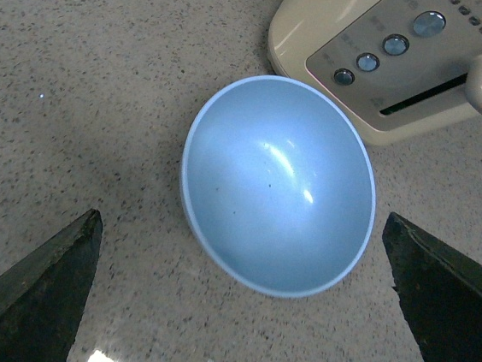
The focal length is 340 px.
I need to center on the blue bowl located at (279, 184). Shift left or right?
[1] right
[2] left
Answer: [1]
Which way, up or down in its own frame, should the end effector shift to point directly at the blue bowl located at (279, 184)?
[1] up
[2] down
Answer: [2]
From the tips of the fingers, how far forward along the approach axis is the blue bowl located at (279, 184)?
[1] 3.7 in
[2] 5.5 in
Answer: [2]
